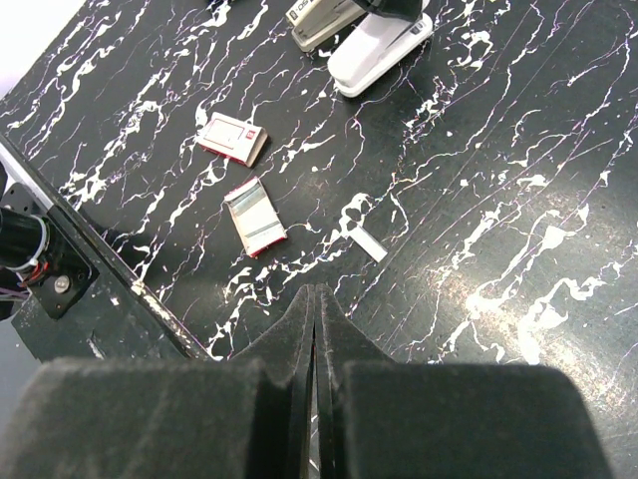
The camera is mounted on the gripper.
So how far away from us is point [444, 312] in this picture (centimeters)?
Point [444, 312] sits about 30.7 cm away.
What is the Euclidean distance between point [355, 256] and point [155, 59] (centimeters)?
My estimate is 36.8 cm.
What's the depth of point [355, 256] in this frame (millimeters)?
The depth is 341 mm.
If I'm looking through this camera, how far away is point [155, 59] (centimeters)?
48.5 cm or so.
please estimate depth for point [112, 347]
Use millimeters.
That's 393 mm.
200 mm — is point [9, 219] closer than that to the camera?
No.
